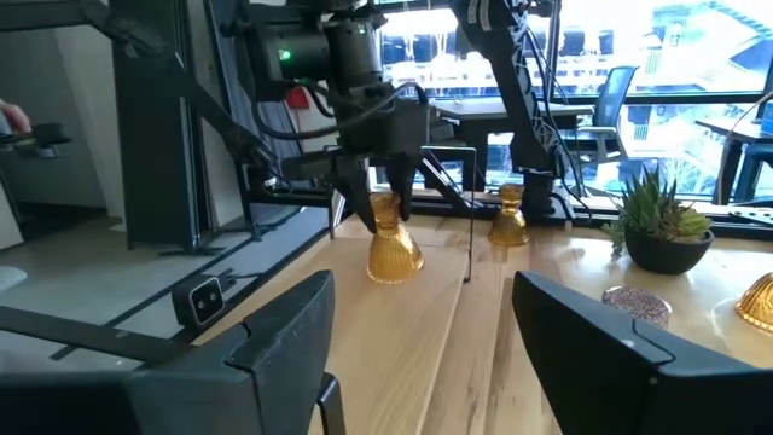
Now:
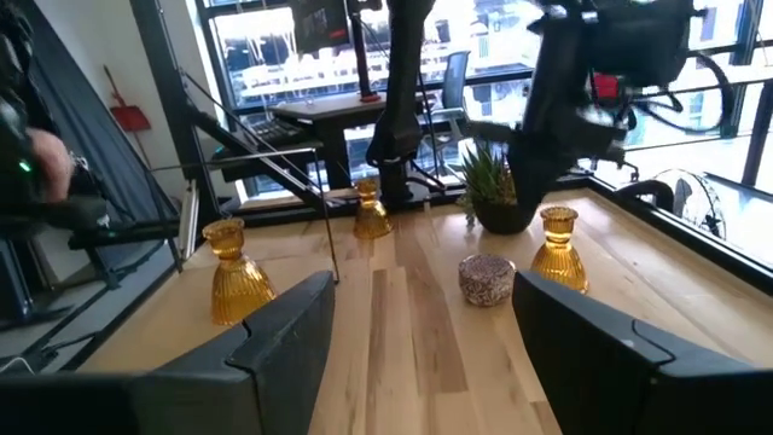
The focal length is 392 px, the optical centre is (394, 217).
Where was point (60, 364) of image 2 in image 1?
[231, 294]
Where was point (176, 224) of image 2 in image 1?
[327, 196]
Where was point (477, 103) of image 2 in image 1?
[631, 124]
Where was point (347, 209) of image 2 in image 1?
[484, 212]
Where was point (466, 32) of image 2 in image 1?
[636, 44]
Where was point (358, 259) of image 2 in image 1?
[490, 263]
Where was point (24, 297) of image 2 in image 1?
[195, 232]
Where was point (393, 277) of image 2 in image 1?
hidden
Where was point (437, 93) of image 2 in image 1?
[591, 109]
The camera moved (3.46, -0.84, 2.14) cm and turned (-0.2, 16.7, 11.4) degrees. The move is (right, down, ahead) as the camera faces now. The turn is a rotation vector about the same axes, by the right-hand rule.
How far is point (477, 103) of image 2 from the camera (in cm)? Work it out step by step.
Same point in image 1: (631, 124)
Lens distortion: small
With the camera's turn undone = (631, 124) rotated by (0.2, -16.7, -11.4) degrees = (476, 103)
Disparity in x = 476 - 477 = -1 px, too small to triangulate
Estimated depth: about 353.7 cm
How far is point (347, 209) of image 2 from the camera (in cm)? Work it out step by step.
Same point in image 1: (484, 212)
Lens distortion: small
With the camera's turn undone = (484, 212) rotated by (0.2, -16.7, -11.4) degrees = (366, 205)
Disparity in x = 366 - 347 = 19 px
Pixels from centre = 366 - 394 = -28 px
Depth = (focal length * move right - pixels from centre * move ahead) / disparity = (392 * 3.46 - (-28) * 2.14) / 19 = (1356.32 - (-59.92)) / 19 = 1416.24 / 19 = 74.5 cm
